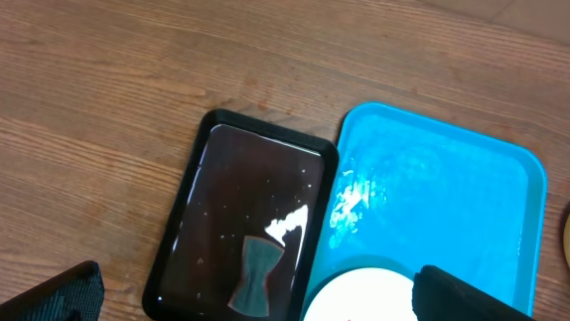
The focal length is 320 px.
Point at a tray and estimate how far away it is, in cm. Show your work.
Pixel: (440, 190)
Edge pixels: (328, 203), (541, 229)
Apparent span = sqrt((541 - 328)^2 + (229 - 203)^2) = 215 px
Real span ≈ 29.9 cm
Depth = focal length * real span / apparent span = 320 * 29.9 / 215 = 44.5 cm
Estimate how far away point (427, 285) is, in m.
0.089
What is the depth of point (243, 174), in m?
0.443
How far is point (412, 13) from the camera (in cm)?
51.4
